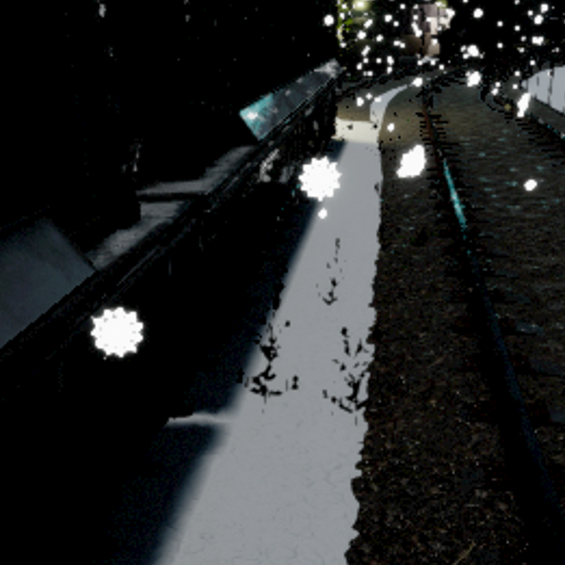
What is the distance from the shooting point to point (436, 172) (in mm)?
12277

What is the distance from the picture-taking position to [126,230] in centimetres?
328

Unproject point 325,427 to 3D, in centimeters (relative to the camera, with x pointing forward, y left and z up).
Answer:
(439, -28, -93)

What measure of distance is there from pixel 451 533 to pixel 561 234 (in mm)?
5731

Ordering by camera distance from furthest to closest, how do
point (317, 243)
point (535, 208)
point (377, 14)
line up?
point (377, 14) > point (535, 208) > point (317, 243)

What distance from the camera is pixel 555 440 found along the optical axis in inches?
160

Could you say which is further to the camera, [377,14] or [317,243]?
[377,14]

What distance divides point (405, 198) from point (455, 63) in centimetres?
3256

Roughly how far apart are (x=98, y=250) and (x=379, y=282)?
15.2 feet

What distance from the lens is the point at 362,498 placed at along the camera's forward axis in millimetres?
3699

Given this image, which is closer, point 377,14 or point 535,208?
point 535,208

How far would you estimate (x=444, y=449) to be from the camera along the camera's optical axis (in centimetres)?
403

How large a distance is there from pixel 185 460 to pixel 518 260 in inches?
187

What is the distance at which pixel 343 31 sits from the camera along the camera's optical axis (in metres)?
54.7

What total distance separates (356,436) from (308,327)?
1.74 metres

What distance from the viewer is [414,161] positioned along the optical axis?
555cm

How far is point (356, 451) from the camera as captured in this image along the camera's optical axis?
4181mm

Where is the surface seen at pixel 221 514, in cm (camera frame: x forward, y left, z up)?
(344, 31, -120)

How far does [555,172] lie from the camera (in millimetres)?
11663

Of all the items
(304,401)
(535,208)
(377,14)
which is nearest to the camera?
(304,401)

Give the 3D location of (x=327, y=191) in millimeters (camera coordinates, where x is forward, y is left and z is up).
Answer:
(3411, -202, 396)

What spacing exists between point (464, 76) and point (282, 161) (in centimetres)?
2716
